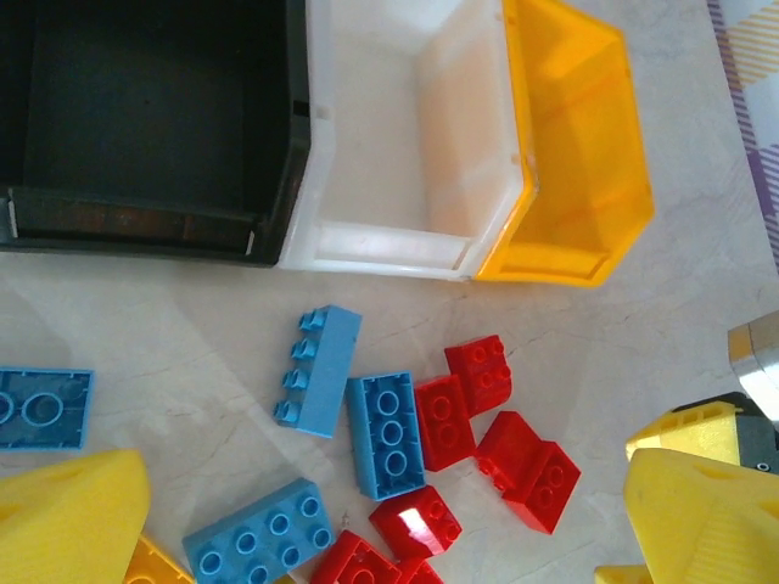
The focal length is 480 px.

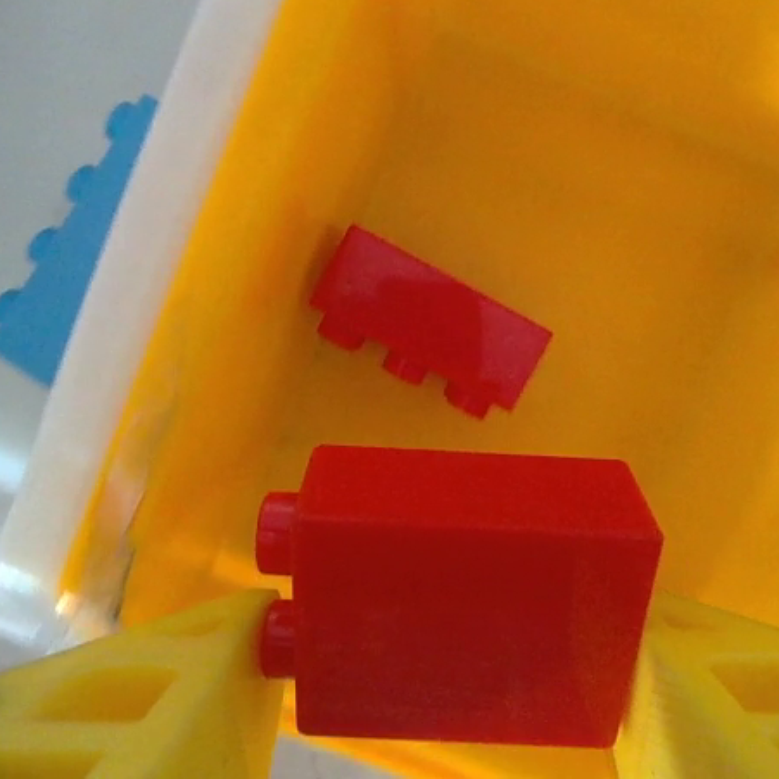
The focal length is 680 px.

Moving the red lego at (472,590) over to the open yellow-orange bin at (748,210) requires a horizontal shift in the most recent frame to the right.
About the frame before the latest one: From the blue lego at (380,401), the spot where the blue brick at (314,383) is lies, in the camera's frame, 32 mm left, 16 mm up and 34 mm back.
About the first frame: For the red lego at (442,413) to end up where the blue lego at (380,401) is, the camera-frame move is 36 mm left, 10 mm up and 13 mm back.
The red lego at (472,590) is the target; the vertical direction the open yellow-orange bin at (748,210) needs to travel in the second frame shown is down.
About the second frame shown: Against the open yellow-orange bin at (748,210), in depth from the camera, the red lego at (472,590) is closer.
